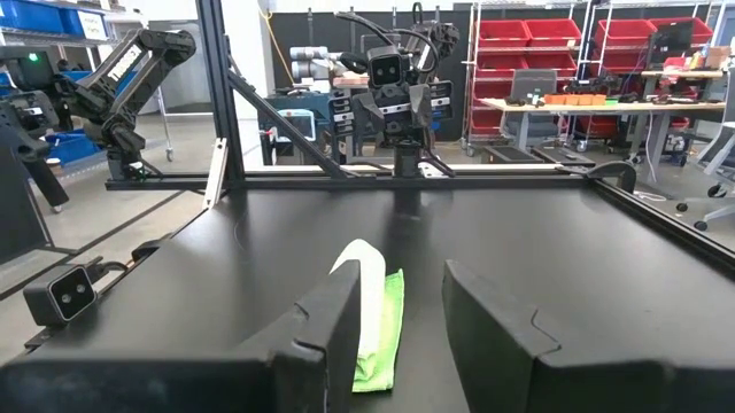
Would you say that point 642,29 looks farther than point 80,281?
Yes

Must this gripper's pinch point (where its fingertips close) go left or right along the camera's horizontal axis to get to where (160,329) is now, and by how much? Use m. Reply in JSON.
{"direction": "left", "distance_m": 0.211}

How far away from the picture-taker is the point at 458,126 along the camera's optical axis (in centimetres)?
390.0

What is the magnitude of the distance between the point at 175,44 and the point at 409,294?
776 mm

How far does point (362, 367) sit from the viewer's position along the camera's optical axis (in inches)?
11.23

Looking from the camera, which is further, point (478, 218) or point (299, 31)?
point (299, 31)

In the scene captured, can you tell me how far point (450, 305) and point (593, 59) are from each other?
4.49 metres

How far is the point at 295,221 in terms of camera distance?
595 millimetres

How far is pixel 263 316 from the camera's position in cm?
37.2

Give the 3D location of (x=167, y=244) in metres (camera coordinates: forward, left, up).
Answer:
(0.527, 0.285, -0.052)

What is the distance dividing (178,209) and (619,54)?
14.189 feet

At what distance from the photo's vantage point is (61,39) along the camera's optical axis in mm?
3526

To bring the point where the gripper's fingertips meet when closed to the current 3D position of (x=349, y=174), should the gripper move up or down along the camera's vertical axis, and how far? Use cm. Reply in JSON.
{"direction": "up", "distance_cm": 8.6}

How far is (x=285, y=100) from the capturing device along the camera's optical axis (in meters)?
2.51

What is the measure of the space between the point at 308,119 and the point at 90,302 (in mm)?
2196

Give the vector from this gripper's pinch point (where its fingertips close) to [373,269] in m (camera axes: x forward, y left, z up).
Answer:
(0.269, 0.005, -0.043)

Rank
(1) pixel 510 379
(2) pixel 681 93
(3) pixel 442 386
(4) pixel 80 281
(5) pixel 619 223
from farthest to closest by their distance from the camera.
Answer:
(2) pixel 681 93
(5) pixel 619 223
(4) pixel 80 281
(3) pixel 442 386
(1) pixel 510 379

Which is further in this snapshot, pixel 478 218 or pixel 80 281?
pixel 478 218

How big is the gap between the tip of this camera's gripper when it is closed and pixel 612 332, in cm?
32.5

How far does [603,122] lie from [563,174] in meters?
3.62

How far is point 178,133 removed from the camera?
457.8 centimetres

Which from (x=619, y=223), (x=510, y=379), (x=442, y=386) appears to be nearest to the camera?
(x=510, y=379)

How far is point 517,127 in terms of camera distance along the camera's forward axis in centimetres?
319.5

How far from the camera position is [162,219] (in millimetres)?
2807

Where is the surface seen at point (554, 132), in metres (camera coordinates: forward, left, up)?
(3.384, -1.698, 0.691)

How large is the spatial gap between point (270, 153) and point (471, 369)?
8.413ft

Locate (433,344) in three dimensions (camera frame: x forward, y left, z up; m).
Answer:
(0.331, -0.058, -0.122)
